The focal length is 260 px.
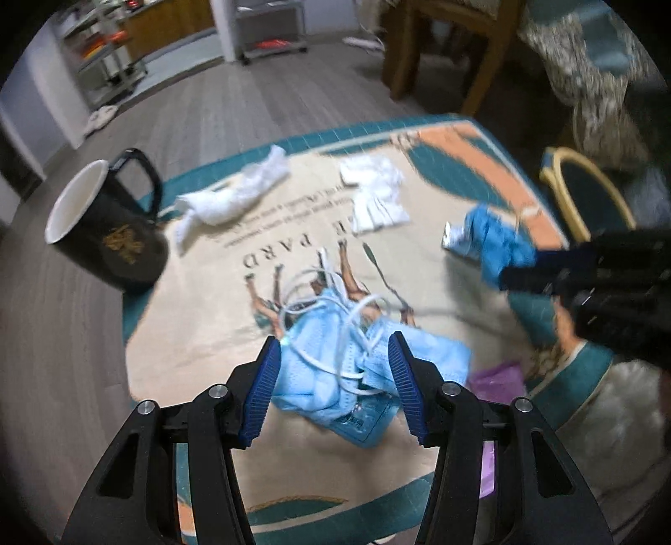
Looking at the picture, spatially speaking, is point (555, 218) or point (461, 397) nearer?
point (461, 397)

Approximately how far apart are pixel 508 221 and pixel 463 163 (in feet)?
0.296

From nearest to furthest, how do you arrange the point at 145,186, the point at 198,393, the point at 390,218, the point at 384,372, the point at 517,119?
1. the point at 384,372
2. the point at 198,393
3. the point at 390,218
4. the point at 145,186
5. the point at 517,119

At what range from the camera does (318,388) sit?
0.142 meters

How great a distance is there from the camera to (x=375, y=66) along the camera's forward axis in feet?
2.834

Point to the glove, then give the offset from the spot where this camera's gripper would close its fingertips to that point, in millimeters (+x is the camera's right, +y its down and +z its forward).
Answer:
[495, 239], offset (104, -59, 14)

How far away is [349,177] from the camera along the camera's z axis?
9.78 inches

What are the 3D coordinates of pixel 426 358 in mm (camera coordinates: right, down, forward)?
(57, 51, 150)

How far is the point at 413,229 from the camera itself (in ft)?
0.755

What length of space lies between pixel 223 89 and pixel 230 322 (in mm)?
1110

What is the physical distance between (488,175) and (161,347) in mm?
397

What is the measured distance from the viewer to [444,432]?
6.2 centimetres

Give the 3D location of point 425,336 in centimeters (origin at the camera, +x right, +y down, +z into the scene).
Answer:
(5.7, 3.9, 15.7)

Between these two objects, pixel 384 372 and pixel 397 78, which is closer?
pixel 384 372

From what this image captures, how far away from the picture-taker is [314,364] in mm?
148

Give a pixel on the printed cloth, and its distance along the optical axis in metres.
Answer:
(201, 336), 0.190 metres

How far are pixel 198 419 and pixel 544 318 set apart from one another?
277 millimetres

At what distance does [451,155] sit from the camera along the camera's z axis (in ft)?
0.888

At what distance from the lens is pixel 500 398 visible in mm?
150
